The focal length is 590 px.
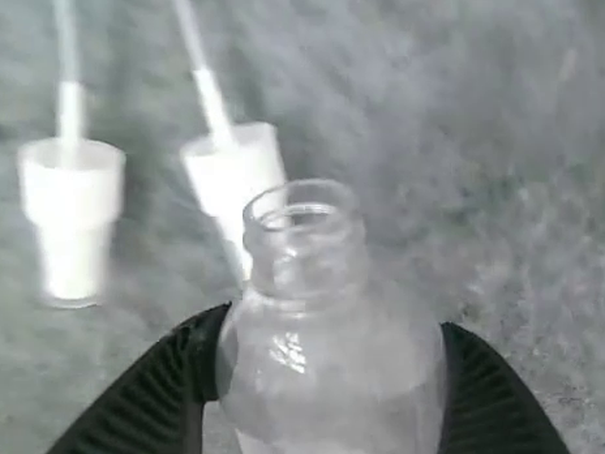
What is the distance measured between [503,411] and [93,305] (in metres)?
0.130

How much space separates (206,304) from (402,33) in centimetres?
9.7

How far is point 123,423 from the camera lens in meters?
0.096

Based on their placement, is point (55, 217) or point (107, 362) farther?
point (107, 362)

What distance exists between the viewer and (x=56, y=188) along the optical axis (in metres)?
0.147

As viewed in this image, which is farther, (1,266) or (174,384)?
(1,266)

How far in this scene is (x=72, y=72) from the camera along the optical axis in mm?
157

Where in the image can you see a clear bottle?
(312,317)

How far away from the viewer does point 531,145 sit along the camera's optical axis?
15.9 centimetres

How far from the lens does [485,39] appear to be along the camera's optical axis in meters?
0.151

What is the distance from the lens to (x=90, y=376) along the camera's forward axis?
0.193 meters

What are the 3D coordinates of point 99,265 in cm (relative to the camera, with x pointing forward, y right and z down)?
(16.5, -5.6, 1.1)

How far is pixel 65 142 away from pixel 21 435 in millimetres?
110

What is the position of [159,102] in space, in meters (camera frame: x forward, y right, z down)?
(0.159, -0.038, -0.033)

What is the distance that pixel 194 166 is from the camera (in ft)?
0.523

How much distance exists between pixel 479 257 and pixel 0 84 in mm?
141

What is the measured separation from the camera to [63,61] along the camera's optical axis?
0.513ft
